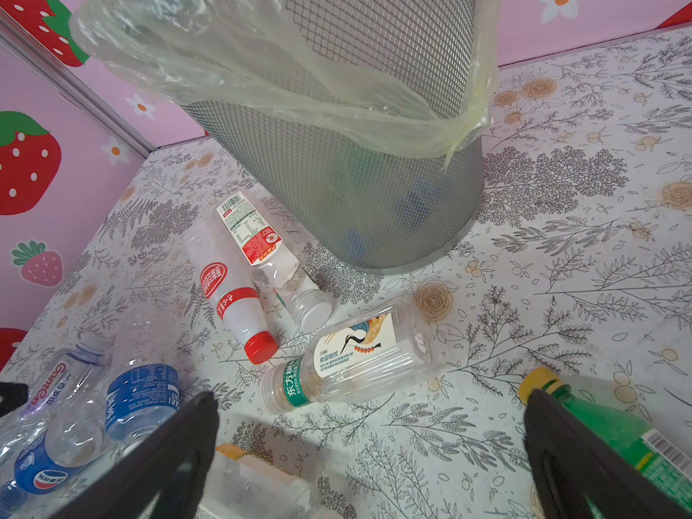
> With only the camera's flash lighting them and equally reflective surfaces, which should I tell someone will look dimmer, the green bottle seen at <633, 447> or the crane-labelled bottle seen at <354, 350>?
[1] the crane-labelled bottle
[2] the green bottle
1
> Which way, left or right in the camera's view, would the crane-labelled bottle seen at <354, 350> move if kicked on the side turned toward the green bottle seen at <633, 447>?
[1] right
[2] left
2
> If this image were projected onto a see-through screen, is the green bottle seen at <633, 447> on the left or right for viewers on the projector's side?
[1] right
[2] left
1
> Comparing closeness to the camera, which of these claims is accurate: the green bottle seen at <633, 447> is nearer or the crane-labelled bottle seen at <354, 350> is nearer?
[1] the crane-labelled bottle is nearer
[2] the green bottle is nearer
2
